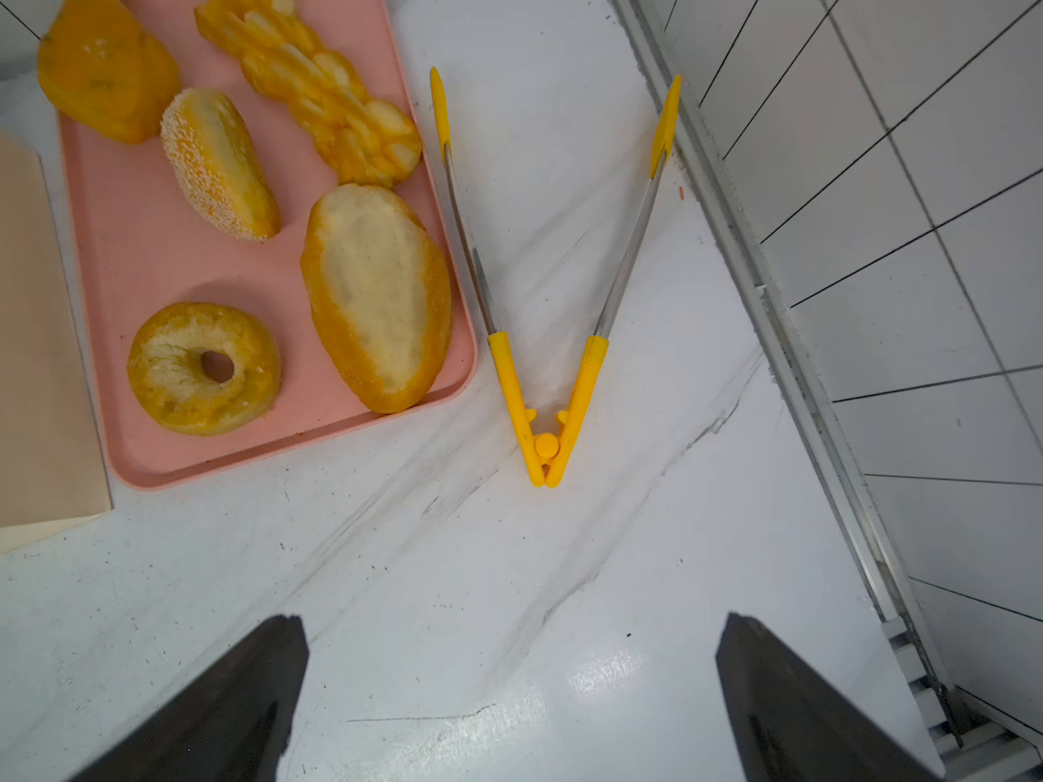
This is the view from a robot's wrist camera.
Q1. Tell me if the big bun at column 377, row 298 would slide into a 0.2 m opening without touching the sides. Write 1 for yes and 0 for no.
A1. 1

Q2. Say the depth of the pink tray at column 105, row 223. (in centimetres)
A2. 33.8 cm

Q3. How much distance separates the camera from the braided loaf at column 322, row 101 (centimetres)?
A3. 32.8 cm

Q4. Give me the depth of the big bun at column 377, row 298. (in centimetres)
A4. 26.8 cm

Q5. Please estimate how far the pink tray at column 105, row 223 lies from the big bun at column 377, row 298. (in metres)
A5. 0.251 m

